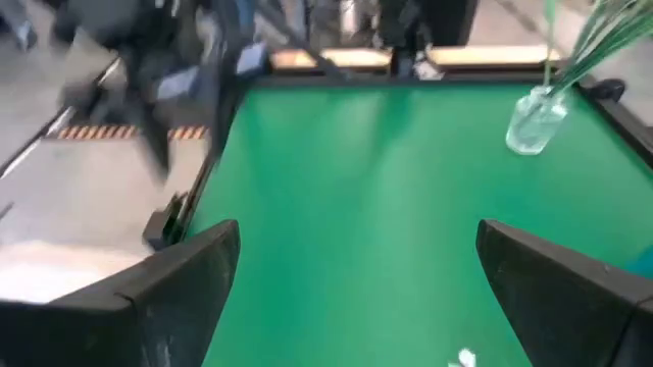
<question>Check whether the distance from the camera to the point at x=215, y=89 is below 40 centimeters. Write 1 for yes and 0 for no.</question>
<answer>1</answer>
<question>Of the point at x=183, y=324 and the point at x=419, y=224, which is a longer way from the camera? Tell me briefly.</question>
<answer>The point at x=419, y=224 sits farther back.</answer>
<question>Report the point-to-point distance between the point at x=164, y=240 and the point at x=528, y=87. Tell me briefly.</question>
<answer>Around 77.3 centimeters, point to point.</answer>
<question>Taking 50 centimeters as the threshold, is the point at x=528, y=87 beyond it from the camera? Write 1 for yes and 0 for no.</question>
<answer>1</answer>
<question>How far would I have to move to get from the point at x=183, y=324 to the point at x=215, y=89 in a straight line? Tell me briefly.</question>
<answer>That's roughly 26.1 centimeters.</answer>
